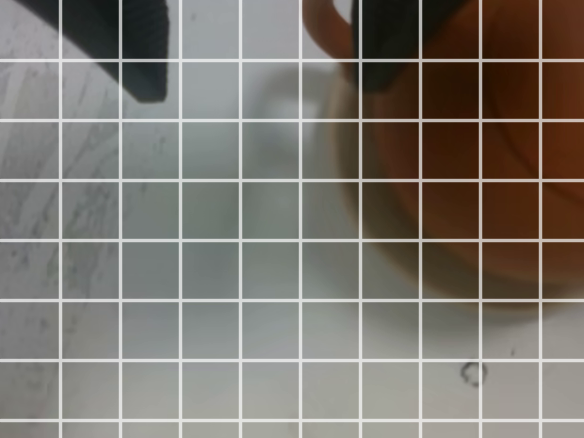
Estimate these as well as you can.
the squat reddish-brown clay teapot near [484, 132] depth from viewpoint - 123 mm
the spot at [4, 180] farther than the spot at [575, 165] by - 53 mm
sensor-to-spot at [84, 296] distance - 170 mm
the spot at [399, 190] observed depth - 168 mm
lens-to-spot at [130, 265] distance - 171 mm
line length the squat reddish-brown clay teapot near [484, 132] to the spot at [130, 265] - 107 mm
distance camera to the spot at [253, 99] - 175 mm
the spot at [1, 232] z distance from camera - 170 mm
